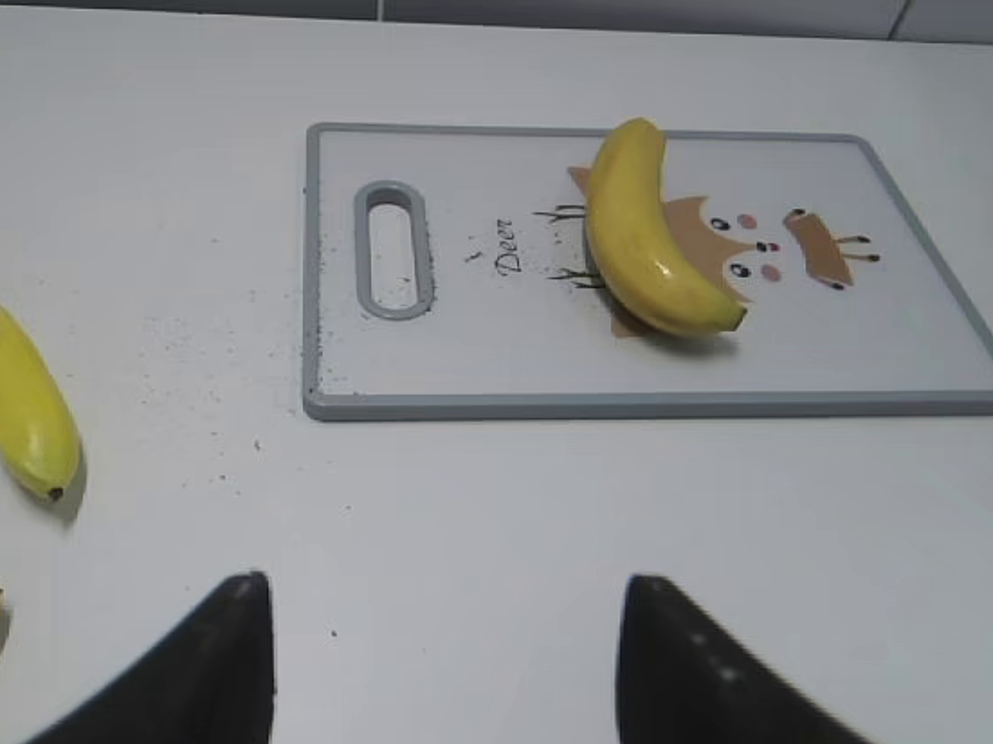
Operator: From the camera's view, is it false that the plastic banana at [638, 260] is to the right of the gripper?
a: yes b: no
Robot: b
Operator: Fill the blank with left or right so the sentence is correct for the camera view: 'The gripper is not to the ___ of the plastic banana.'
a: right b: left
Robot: a
